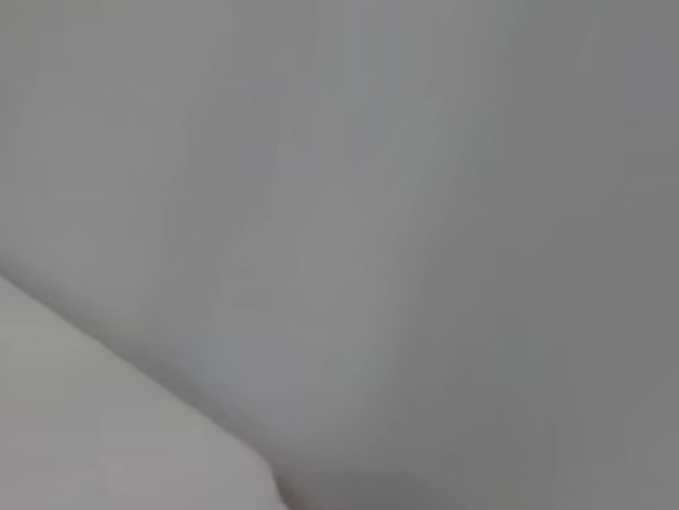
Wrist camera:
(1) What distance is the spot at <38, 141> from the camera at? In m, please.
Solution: Roughly 0.775m from the viewpoint.
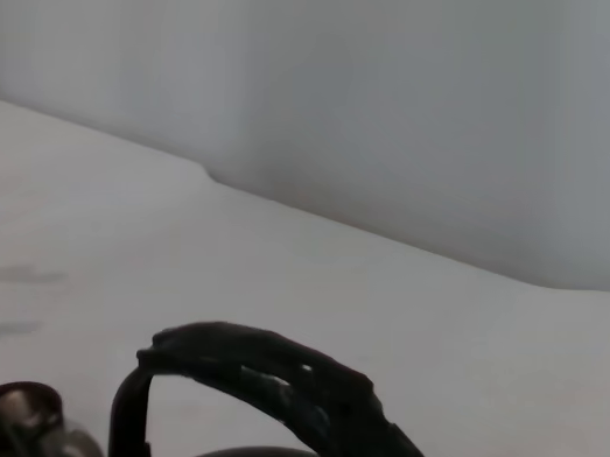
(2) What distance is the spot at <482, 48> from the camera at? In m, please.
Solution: Roughly 0.498m from the viewpoint.
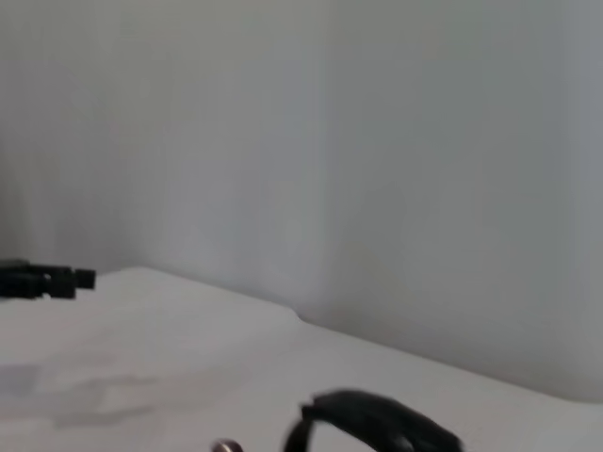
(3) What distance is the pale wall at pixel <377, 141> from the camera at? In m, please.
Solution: Roughly 0.613m from the viewpoint.
